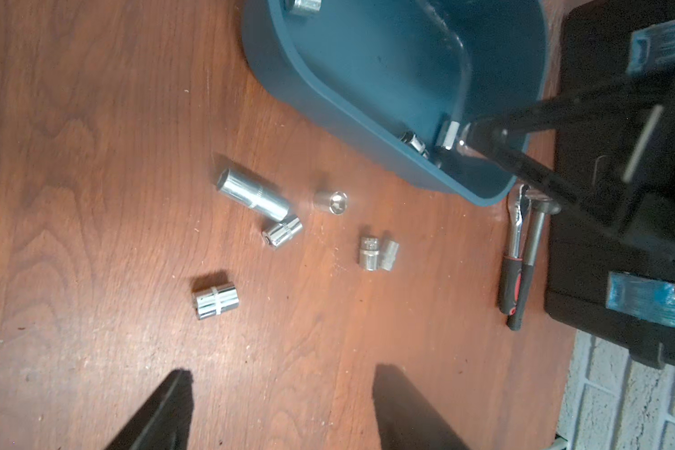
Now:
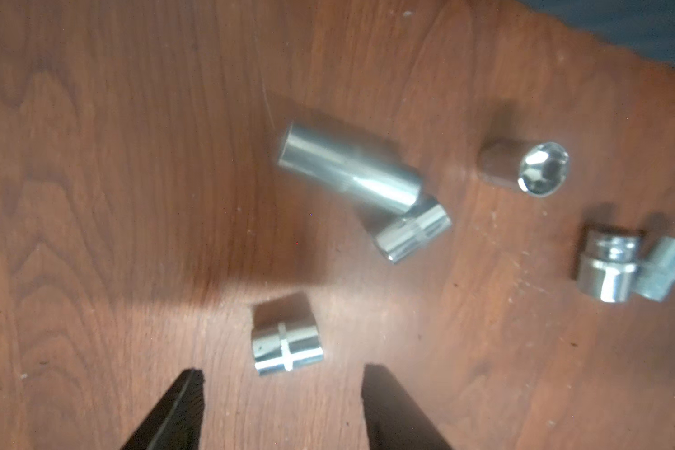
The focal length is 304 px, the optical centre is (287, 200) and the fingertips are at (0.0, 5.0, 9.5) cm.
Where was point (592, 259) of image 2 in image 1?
[363, 250]
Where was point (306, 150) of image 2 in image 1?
[237, 183]
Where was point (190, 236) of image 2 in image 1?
[158, 230]
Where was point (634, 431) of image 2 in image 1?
[391, 351]
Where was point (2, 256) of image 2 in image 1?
[9, 238]
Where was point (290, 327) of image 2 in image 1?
[219, 289]
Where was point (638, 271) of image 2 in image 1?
[380, 256]
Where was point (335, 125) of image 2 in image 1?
[247, 173]
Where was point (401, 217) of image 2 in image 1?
[279, 223]
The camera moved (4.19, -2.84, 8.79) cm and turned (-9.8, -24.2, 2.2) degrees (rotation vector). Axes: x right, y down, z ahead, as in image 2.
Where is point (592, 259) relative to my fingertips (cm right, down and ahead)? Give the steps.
Match in image 1: (363, 250)
Lens distortion: small
With the camera's turn undone = (363, 250) rotated by (9.8, 24.2, -2.2) degrees = (526, 196)
Disparity in x = 526 - 592 = -66 px
Pixels from centre = 526 - 287 = 239 px
Depth = (focal length × move right - pixels from centre × move ahead) / disparity = (304 × 4.19 - 239 × 8.79) / (-66) = (1273.76 - 2100.81) / (-66) = -827.05 / (-66) = 12.5 cm
Right of the camera ≈ 12.6 cm
Down from the camera ≈ 2.3 cm
From the fingertips = (right, down, depth) - fingertips = (12.6, 2.3, 12.5) - (0.0, 5.0, 9.5) = (12.6, -2.7, 3.0) cm
Between the fingers? no
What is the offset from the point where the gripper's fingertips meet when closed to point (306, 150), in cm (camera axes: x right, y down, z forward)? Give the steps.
Match in image 1: (237, 183)
Lens distortion: small
With the camera's turn undone = (237, 183) rotated by (9.8, 24.2, -2.2) degrees = (367, 128)
Disparity in x = 367 - 306 = 61 px
Pixels from centre = 367 - 287 = 80 px
Depth = (focal length × move right - pixels from centre × move ahead) / disparity = (304 × 4.19 - 80 × 8.79) / 61 = (1273.76 - 703.2) / 61 = 570.56 / 61 = 9.4 cm
Right of the camera = (x - centre x) × depth / focal length = (306 - 287) × 9.4 / 304 = 0.6 cm
Down from the camera = (y - centre y) × depth / focal length = (150 - 200) × 9.4 / 304 = -1.5 cm
From the fingertips = (right, down, depth) - fingertips = (0.6, -1.5, 9.4) - (0.0, 5.0, 9.5) = (0.6, -6.5, -0.1) cm
Between the fingers? no
